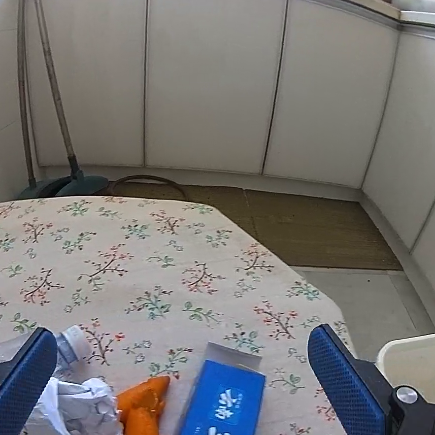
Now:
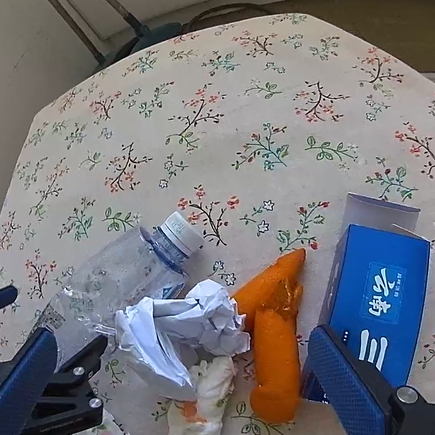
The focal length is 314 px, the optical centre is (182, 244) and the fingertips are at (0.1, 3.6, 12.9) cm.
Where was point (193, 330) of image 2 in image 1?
[82, 410]
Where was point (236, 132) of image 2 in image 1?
[134, 286]
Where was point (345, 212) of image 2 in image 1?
[204, 355]
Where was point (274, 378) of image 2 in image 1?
out of view
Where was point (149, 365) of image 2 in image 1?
[50, 421]
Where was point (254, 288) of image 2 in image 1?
[129, 394]
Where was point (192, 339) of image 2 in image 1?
[76, 422]
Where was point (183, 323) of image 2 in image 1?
[76, 402]
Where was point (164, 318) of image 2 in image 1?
[62, 395]
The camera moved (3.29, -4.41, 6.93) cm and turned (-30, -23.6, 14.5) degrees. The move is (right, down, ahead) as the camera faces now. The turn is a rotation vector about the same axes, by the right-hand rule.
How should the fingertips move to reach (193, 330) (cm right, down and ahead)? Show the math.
Same point in image 1: (82, 410)
Lens distortion: too large to triangulate
Depth by eye ≈ 18.1 cm
Right of the camera ≈ 0.7 cm
Down from the camera ≈ 5.1 cm
Offset = (right, down, depth) - fingertips = (0.7, 5.1, 18.1) - (0.1, 3.6, 12.9) = (0.6, 1.5, 5.2) cm
If I closed now, would that point be between the fingertips? no
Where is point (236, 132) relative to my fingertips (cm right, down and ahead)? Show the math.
Same point in image 1: (134, 286)
Lens distortion: too large to triangulate
Depth by eye ≈ 27.3 cm
Right of the camera ≈ 5.0 cm
Down from the camera ≈ -10.3 cm
Offset = (right, down, depth) - fingertips = (5.0, -10.3, 27.3) - (0.1, 3.6, 12.9) = (4.9, -13.9, 14.4) cm
If I closed now, would that point be between the fingertips? no
